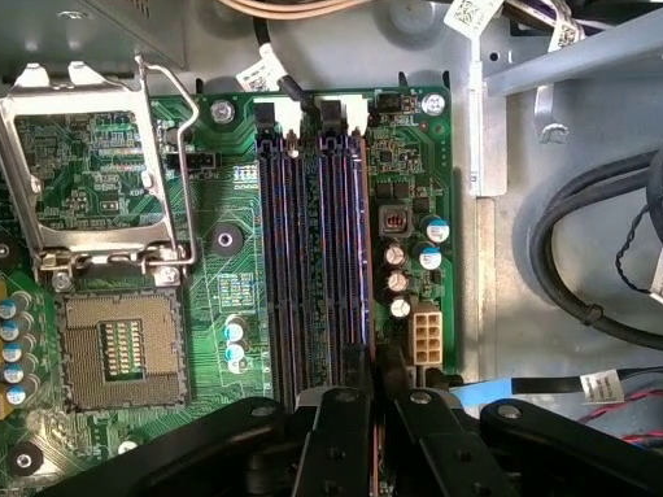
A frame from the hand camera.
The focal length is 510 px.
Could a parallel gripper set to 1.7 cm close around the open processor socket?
no

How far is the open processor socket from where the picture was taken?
~17.7 cm

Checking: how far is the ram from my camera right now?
~16.8 cm

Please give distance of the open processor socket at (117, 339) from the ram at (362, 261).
~9.0 cm

